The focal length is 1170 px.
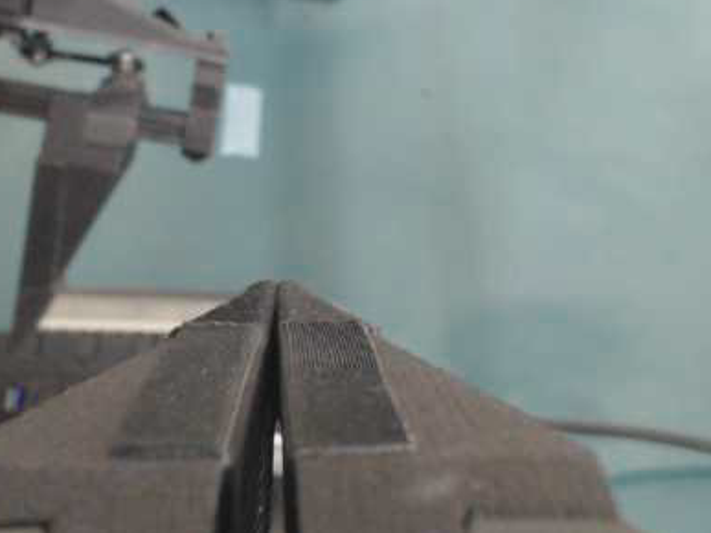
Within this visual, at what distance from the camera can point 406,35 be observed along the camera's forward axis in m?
0.645

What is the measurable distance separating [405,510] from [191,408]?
0.027 m

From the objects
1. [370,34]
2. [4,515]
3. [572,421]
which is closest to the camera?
[4,515]

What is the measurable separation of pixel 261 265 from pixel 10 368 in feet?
0.462

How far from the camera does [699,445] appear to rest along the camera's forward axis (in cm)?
46.1

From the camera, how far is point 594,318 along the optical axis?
0.510 m

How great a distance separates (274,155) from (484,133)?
0.354 feet

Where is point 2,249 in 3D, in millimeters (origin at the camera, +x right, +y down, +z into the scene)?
(-154, -8, 507)

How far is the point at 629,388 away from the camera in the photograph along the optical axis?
0.484 meters

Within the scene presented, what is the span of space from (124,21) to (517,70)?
317 mm

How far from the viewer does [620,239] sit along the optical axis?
54.7 centimetres

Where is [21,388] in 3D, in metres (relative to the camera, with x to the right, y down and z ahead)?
(-0.114, 0.042, 0.397)

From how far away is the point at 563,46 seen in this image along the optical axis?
65.1 centimetres

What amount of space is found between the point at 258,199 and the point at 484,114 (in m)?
0.134

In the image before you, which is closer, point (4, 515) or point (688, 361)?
point (4, 515)

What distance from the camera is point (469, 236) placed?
1.767 feet

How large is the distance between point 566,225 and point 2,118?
278 mm

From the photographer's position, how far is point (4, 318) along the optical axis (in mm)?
479

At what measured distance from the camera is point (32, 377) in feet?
1.311

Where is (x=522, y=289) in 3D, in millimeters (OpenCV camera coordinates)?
(74, 10, 518)

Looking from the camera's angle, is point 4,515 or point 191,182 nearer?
point 4,515

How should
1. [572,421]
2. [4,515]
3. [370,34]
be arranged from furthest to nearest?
1. [370,34]
2. [572,421]
3. [4,515]
